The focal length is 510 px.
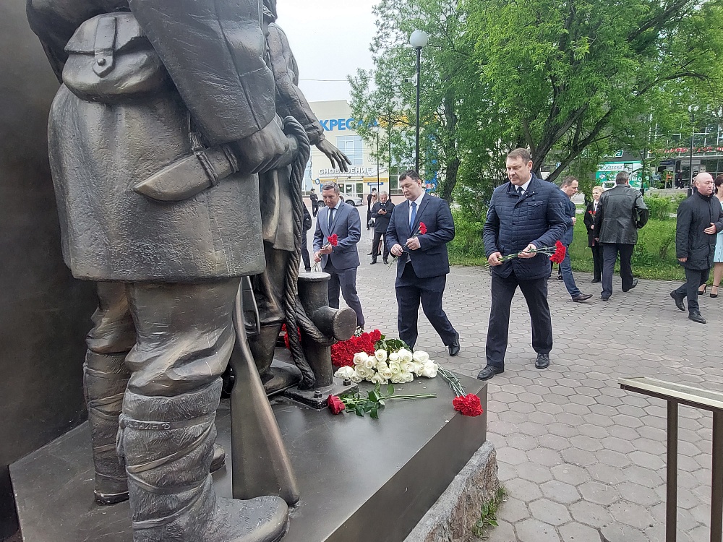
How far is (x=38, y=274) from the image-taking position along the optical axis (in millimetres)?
2180

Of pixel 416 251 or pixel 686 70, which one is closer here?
pixel 416 251

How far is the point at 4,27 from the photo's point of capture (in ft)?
6.63

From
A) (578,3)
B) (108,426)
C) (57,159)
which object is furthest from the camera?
(578,3)

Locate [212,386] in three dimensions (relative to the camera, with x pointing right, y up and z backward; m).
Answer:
(-0.43, -0.33, -1.49)

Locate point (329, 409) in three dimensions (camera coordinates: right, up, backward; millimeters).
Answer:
(-158, -678, -2516)

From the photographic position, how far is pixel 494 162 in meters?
13.0

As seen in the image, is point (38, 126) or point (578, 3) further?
point (578, 3)

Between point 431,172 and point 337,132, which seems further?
point 337,132

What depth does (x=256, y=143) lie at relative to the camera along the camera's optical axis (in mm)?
1443

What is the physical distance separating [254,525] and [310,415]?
2.92 feet

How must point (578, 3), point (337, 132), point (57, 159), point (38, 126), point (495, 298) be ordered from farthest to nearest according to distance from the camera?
point (337, 132) → point (578, 3) → point (495, 298) → point (38, 126) → point (57, 159)

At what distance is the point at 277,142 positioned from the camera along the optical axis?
154 centimetres

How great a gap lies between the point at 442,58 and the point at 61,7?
12.6 m

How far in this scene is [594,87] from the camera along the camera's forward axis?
32.3ft

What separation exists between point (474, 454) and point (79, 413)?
1.95 metres

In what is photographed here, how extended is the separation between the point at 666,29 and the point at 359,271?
7.89 meters

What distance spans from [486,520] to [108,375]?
76.6 inches

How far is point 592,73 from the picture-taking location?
31.5ft

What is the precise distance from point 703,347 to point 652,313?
1597 mm

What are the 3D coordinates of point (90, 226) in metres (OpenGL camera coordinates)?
(-0.73, 0.12, -1.39)

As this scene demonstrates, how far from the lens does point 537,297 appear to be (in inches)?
176

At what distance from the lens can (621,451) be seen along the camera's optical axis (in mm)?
3215
